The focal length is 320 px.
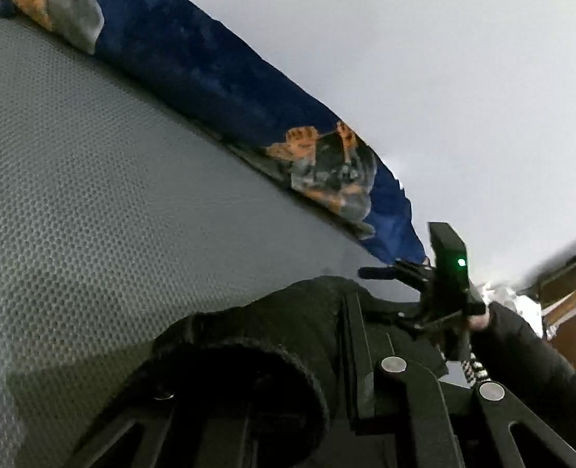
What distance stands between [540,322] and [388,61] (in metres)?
1.73

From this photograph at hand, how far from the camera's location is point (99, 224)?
8.64 inches

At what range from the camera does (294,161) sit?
0.43 meters

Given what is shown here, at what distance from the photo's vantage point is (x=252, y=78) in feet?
1.09

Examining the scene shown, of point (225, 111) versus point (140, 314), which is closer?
point (140, 314)

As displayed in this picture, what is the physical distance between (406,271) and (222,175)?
284 mm

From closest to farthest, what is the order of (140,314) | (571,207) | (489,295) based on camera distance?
1. (140,314)
2. (571,207)
3. (489,295)

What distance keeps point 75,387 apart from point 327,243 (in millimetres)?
414

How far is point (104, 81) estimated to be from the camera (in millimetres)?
270

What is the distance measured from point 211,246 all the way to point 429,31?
42.5 centimetres

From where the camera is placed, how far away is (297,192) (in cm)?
50.2

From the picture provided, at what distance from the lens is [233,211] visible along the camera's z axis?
359 millimetres

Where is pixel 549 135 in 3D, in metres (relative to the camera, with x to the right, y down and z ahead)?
(0.615, -0.230, 0.550)

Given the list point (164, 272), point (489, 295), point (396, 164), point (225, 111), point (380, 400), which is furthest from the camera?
point (489, 295)

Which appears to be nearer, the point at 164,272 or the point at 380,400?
the point at 380,400

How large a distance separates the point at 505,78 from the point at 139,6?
1.933 feet

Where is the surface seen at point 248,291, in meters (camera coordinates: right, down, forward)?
(-0.040, 0.058, 0.319)

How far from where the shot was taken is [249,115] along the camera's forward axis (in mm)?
353

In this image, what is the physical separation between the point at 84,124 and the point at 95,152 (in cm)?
3.1

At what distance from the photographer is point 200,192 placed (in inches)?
12.94

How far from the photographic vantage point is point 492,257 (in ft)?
3.40

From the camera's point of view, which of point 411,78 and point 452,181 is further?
point 452,181

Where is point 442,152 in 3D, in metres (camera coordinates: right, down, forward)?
(0.311, -0.164, 0.582)
